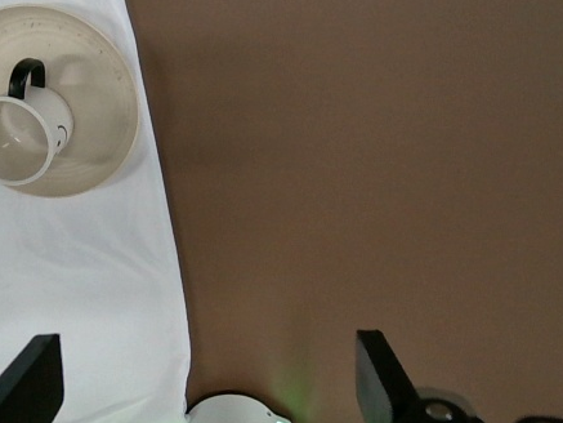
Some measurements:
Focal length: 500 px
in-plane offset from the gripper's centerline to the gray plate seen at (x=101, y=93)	Left 14.3 centimeters / up 8.7 centimeters
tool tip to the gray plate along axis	40.6 centimeters
